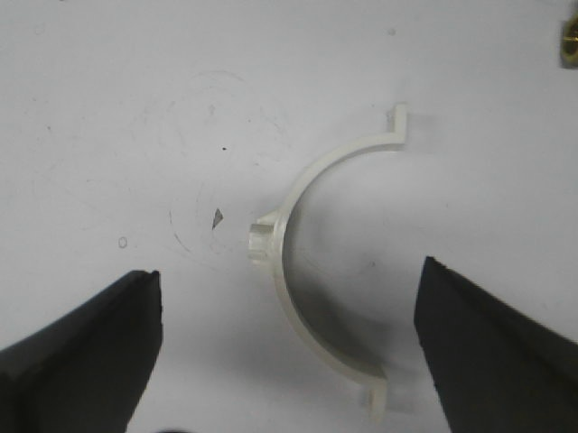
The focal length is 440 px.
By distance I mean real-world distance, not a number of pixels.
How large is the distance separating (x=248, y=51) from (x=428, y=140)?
10.8 centimetres

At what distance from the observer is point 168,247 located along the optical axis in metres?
0.234

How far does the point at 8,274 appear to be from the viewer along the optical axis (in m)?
0.234

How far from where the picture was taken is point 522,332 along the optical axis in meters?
0.080

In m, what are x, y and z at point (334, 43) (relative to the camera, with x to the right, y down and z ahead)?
(0.024, -0.084, 0.243)

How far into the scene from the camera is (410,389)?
0.225 meters

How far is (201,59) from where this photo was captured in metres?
0.244

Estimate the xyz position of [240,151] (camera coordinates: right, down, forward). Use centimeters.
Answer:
(-2.6, -2.4, 23.8)

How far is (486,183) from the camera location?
23.4 centimetres

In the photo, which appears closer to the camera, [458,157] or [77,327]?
[77,327]

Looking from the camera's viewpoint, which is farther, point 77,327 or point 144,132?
point 144,132

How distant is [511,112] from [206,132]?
163 millimetres

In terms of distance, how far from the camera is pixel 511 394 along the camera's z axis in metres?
0.076

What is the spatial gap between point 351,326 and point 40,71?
0.217 meters

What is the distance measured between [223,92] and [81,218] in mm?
101

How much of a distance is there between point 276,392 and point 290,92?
157 millimetres

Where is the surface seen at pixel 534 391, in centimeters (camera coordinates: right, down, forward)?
(3.8, 3.1, 7.0)

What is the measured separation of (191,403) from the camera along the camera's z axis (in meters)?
0.226

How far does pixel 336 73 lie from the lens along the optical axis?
24.1cm

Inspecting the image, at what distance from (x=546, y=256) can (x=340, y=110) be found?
13.0cm
